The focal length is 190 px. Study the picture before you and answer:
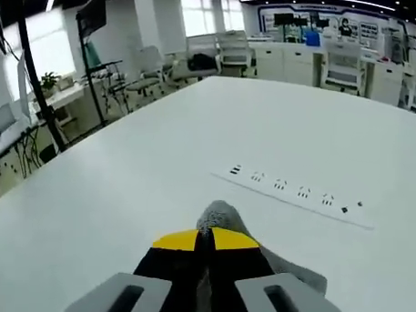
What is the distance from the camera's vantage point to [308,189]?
280 millimetres

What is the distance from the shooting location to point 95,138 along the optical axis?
0.53 m

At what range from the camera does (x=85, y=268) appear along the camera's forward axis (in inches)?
7.85

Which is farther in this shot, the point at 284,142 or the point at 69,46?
the point at 69,46

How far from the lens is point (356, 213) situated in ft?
0.72

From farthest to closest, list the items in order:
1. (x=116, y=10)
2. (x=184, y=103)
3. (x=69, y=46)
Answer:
(x=116, y=10), (x=69, y=46), (x=184, y=103)

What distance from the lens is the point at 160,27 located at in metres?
3.42

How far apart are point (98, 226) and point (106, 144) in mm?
284

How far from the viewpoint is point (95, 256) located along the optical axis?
0.715 ft

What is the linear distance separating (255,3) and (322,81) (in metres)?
6.07

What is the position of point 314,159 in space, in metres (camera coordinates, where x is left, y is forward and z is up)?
(-0.206, 0.334, -0.010)

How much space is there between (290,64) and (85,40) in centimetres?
236.4

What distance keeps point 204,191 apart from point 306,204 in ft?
0.54

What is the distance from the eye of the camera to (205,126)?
49.5cm

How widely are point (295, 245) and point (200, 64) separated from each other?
2.47 meters

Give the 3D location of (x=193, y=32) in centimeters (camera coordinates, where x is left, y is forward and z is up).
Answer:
(39.4, 483.4, 363.0)

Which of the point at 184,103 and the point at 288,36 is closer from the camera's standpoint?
the point at 184,103

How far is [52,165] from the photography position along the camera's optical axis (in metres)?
0.43

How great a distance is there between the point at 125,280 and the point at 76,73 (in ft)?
16.05

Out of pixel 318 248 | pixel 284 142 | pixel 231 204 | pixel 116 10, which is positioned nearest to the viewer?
pixel 318 248

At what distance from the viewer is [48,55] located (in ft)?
8.80

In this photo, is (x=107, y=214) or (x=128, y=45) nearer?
(x=107, y=214)

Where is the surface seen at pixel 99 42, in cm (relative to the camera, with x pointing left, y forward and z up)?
(255.9, 346.5, 267.6)
